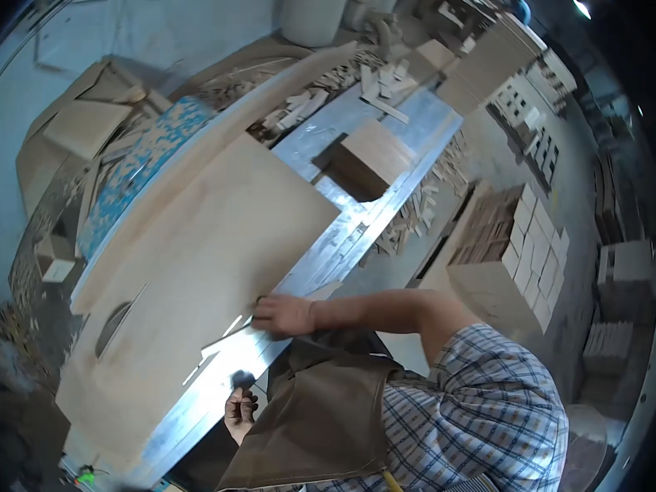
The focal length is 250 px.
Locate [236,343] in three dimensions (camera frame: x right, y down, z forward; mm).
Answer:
(-224, 237, 553)

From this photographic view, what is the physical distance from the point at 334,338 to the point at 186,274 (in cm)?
45.5

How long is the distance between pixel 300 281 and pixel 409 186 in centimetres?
42.3

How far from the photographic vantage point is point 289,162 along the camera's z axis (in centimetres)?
63.9

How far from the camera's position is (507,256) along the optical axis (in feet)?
3.417

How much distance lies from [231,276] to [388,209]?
0.451 m

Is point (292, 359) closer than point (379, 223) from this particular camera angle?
Yes

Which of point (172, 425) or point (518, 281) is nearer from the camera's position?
point (172, 425)

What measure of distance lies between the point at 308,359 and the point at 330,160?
0.500 m

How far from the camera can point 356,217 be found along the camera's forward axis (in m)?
0.663

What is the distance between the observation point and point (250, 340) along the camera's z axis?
0.561 m

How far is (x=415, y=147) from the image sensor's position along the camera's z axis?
2.437 feet

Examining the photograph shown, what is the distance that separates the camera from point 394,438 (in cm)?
17.5

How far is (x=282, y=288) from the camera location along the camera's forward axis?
0.588 meters

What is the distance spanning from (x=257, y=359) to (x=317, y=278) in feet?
0.834

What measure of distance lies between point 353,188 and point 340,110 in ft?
0.915

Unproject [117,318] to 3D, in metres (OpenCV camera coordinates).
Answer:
(-0.571, 0.194, 0.480)

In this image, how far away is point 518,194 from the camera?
50.09 inches

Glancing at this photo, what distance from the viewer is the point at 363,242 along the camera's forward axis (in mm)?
651

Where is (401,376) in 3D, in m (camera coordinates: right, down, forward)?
(0.112, 0.194, 0.328)
